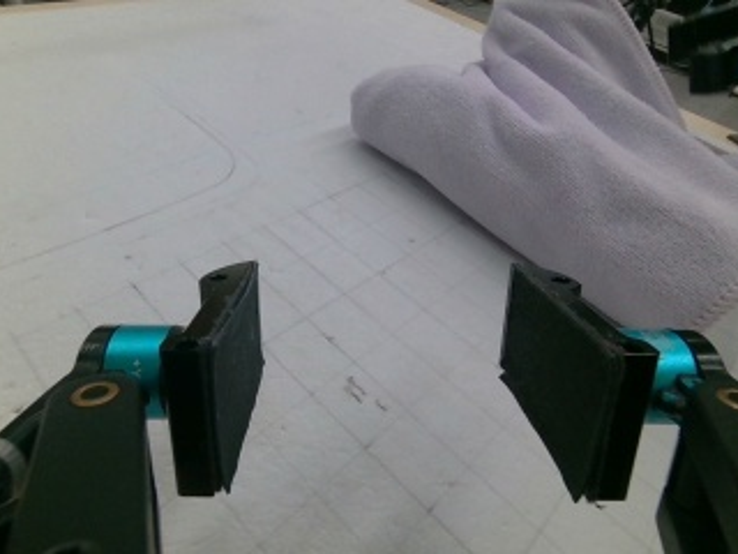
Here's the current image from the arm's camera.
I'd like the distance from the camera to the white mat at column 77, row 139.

22.5 cm

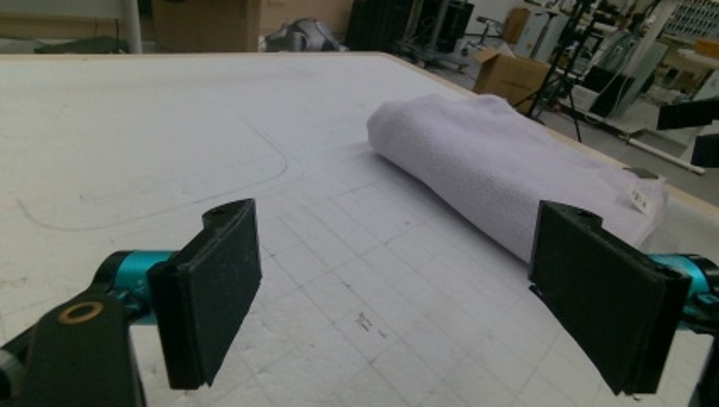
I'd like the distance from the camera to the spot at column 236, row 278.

8.2 cm

